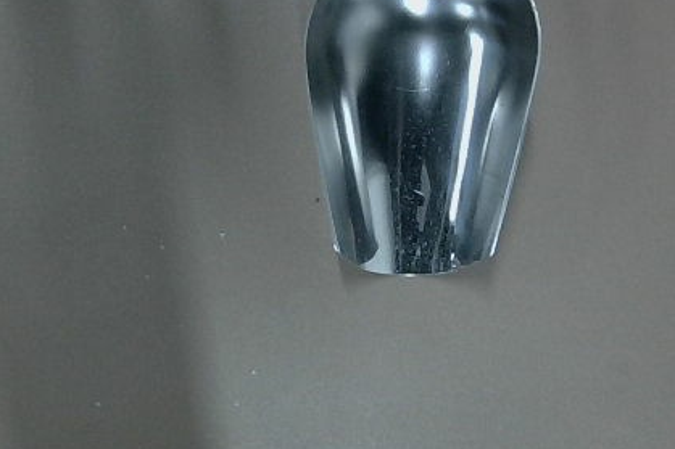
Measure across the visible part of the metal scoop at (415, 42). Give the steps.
True size ~ 9.5 cm
Edges: (306, 42), (538, 42)
Size in the image = 538 - 306 = 232 px
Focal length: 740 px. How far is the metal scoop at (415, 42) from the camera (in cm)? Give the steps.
Depth = focal length * true size / size in the image = 740 * 9.5 / 232 = 30.3 cm
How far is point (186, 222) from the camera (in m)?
0.335
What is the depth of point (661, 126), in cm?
34.6
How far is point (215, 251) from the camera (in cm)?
33.6
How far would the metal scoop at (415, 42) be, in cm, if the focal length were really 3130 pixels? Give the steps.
Depth = focal length * true size / size in the image = 3130 * 9.5 / 232 = 128.2 cm
